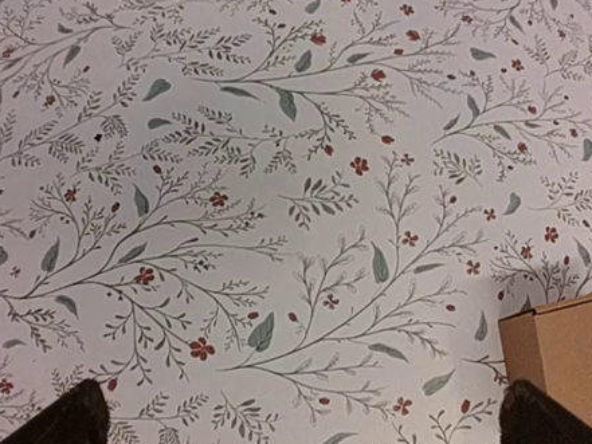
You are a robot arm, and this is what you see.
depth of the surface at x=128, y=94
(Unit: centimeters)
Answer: Its depth is about 42.0 centimeters.
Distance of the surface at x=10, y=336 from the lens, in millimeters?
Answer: 340 millimeters, roughly.
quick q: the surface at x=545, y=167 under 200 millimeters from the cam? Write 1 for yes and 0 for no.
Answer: 0
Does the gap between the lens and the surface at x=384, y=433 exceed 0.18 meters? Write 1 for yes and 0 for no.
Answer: 1
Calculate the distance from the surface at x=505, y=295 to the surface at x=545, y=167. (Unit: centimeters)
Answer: That's roughly 14.5 centimeters.
